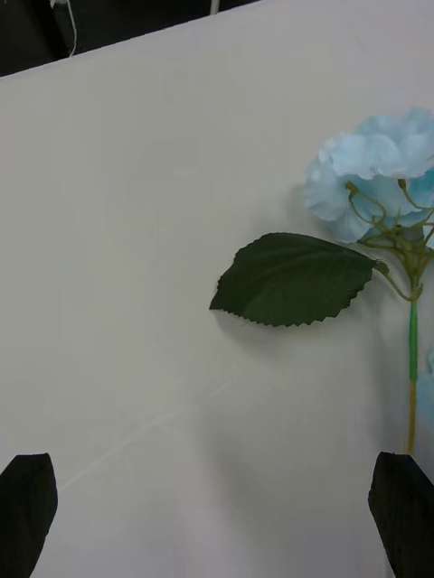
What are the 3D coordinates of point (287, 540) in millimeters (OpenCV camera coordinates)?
(41, 145, 201)

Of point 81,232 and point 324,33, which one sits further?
point 324,33

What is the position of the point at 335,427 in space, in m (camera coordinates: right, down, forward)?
(0.075, 0.087, 0.221)

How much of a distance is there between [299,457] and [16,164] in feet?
0.926

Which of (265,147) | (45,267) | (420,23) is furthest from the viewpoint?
(420,23)

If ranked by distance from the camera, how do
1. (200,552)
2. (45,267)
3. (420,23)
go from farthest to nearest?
(420,23) → (45,267) → (200,552)

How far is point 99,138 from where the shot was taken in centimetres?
27.1

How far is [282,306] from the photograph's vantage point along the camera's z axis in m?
0.231

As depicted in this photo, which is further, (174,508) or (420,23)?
(420,23)

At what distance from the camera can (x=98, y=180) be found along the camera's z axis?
0.261 metres

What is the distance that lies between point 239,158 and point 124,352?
0.550 feet

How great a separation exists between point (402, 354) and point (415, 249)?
0.070 m

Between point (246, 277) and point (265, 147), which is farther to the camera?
point (265, 147)

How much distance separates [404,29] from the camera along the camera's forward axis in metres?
0.322

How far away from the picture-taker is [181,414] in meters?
0.218

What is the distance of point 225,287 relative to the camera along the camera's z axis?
0.241 m

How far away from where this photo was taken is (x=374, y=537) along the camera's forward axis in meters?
0.204

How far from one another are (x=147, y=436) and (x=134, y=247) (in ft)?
0.407

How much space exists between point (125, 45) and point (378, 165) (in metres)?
0.240

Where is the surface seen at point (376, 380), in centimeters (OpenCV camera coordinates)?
(10.5, 6.0, 23.0)

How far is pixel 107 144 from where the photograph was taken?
0.270m

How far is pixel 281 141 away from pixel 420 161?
4.81 inches

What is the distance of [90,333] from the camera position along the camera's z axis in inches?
9.02
